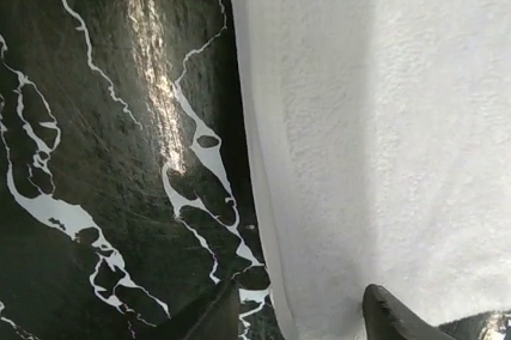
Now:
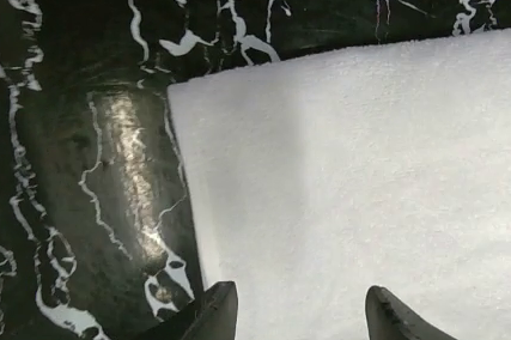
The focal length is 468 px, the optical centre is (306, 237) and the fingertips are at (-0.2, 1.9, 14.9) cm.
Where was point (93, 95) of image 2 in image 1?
out of view
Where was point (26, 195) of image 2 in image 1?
out of view
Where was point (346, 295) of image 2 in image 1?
[470, 188]
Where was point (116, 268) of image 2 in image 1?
[120, 143]
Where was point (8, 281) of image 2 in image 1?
out of view
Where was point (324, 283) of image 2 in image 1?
[441, 168]
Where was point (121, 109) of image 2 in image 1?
out of view
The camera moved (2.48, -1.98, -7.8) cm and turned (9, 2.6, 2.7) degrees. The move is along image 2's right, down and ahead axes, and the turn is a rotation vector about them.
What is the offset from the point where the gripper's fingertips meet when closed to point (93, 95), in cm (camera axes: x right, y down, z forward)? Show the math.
In image 1: out of view, so can't triangulate
Depth by eye ≈ 20.6 cm
Right of the camera = (x - centre x) * depth / focal length = (93 - 306) * 20.6 / 468 = -9.4 cm
Down from the camera = (y - centre y) * depth / focal length = (95 - 237) * 20.6 / 468 = -6.3 cm
Offset = (right, down, depth) - fingertips = (-9.4, -6.3, 20.6) - (-0.2, 1.9, 14.9) = (-9.2, -8.2, 5.7) cm
Would closing now pinch that exact spot? no
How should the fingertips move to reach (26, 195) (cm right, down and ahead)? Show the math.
In image 1: out of view, so can't triangulate
Depth by eye ≈ 21.9 cm
Right of the camera ≈ -13.3 cm
Down from the camera ≈ -2.0 cm
Offset = (right, down, depth) - fingertips = (-13.3, -2.0, 21.9) - (-0.2, 1.9, 14.9) = (-13.1, -3.9, 7.0) cm
Would closing now pinch that exact spot? no
